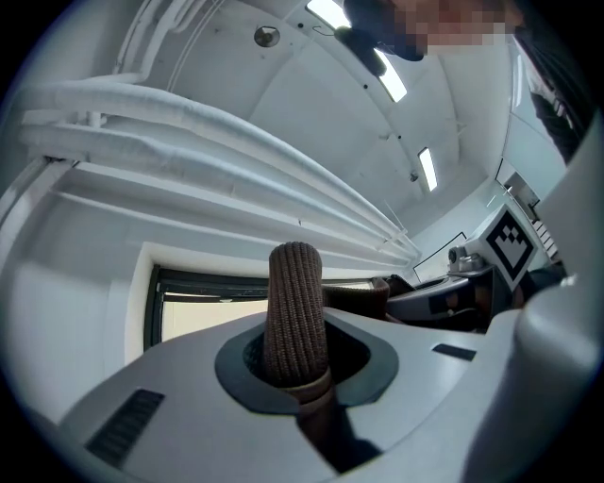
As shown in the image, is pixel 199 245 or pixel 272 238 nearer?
pixel 199 245

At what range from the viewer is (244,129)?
1.361 feet

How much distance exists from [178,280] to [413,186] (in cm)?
380.7

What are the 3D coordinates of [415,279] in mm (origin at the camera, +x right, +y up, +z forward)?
(2232, -767, 2298)

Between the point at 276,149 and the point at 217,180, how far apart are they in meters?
0.278

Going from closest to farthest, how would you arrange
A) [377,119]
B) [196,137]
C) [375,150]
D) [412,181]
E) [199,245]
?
[196,137] → [199,245] → [377,119] → [375,150] → [412,181]

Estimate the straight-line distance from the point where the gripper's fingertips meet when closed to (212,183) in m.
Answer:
0.632

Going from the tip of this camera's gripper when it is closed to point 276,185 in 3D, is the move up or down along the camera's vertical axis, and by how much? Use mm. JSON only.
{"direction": "up", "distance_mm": 334}

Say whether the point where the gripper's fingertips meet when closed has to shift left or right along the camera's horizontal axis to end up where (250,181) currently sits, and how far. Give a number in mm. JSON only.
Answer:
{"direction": "left", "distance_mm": 240}

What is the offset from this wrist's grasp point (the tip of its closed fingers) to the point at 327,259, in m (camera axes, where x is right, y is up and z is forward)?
(0.208, -0.111, 1.077)

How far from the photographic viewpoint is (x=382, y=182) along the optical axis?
7.434 feet

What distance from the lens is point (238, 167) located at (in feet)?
1.878

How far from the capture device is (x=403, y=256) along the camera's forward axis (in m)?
2.426

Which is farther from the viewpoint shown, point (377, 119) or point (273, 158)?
point (377, 119)

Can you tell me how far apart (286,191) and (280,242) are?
383mm

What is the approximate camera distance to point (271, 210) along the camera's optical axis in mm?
745

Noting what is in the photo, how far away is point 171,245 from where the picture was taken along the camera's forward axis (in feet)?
1.722

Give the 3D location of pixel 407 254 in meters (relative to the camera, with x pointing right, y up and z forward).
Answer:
(2.055, -0.266, 2.395)

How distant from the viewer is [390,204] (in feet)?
9.091

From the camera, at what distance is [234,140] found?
0.419m

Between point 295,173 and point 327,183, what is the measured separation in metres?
0.177

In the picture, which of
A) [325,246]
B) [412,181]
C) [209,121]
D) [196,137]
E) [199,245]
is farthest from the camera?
[412,181]

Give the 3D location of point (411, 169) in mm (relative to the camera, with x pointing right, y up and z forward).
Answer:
(2028, 1324, 2094)

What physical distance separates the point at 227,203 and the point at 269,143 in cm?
39.1

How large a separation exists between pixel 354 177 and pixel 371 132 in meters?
0.731

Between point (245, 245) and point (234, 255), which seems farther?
point (245, 245)

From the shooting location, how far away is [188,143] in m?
0.435
